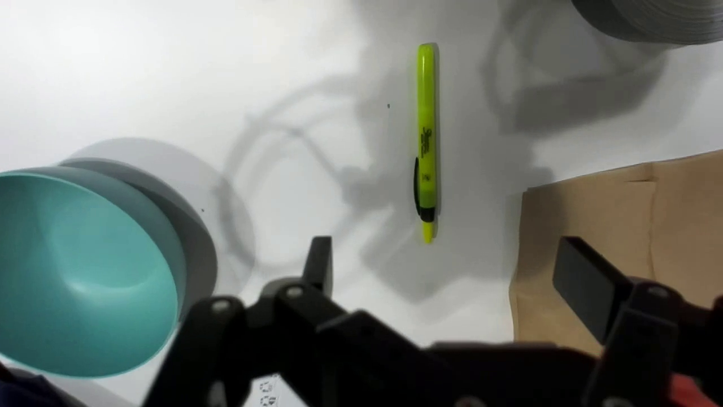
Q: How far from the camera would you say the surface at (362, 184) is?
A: 33.6 cm, roughly.
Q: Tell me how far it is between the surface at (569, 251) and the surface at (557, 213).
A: approx 21.9 cm
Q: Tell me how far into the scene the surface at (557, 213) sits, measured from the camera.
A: 34.8 cm.
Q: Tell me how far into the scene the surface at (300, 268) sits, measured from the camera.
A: The surface at (300, 268) sits about 36.7 cm away.
